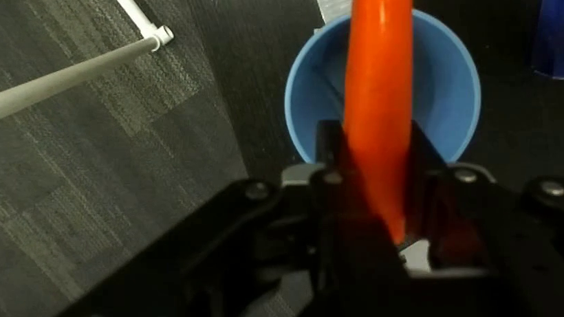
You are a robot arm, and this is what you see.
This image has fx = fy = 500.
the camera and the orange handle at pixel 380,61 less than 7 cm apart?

Nope

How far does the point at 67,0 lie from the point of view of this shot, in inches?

Close to 50.6 in.

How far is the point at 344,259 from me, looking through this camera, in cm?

About 9.5 cm from the camera.

